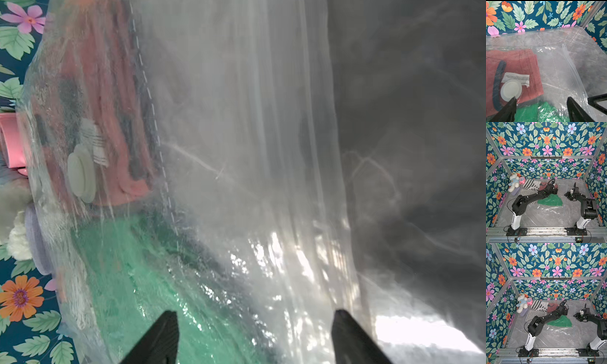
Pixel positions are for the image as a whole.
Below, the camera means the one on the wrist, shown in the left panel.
1. What's the depth of the seal strip at pixel column 314, row 160 in this frame? Roughly is fine.
0.12 m
2. Gripper needs to face the seal strip at pixel column 314, row 160. What's the shift across and up/down? Roughly is fine.
Right: 0.03 m, up: 0.04 m
